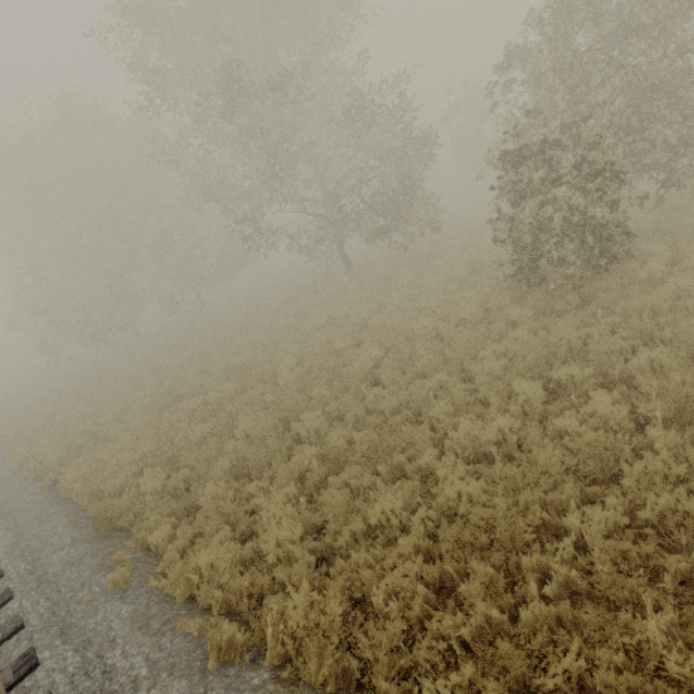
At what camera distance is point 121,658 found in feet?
18.3

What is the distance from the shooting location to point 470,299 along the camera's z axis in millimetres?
12848

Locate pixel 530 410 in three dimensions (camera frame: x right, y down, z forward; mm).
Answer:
(2832, 1000, 7567)

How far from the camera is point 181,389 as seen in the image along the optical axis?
678 inches

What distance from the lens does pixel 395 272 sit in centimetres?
2037

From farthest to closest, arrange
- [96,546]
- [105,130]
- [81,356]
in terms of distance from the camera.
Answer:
[81,356] > [105,130] > [96,546]

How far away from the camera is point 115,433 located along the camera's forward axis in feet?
51.9

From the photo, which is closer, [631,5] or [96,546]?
[96,546]

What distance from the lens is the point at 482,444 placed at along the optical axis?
7102 millimetres

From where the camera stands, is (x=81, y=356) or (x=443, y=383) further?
(x=81, y=356)

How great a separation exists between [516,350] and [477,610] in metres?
5.26

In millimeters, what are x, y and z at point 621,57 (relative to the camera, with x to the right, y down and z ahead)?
(6578, -6954, 11965)

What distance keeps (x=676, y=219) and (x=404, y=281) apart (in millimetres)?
8443

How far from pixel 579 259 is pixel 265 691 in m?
9.42

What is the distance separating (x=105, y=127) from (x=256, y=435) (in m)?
32.0

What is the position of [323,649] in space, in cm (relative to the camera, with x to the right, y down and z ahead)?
(-24, 304, 473)

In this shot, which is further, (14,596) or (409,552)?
(14,596)

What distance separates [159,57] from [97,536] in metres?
19.6

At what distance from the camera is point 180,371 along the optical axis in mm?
20115

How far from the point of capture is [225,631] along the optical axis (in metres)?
5.16

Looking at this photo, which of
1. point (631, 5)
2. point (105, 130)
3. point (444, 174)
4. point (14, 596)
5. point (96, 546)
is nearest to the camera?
point (14, 596)
